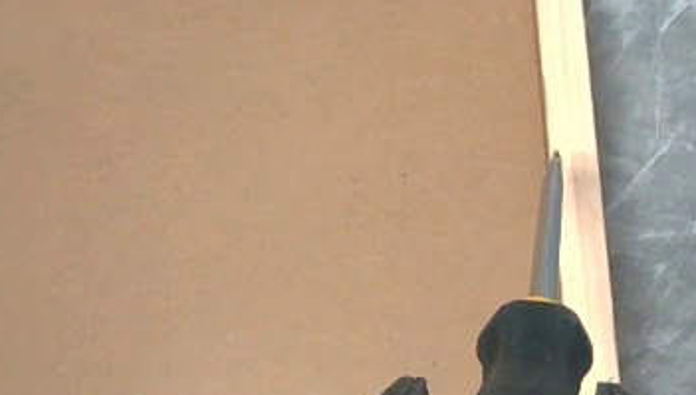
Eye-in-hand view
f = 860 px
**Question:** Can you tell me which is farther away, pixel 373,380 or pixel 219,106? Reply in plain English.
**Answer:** Pixel 219,106 is further.

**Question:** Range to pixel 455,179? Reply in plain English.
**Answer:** 0.280 metres from the camera.

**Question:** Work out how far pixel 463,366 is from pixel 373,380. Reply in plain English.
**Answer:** About 0.028 metres.

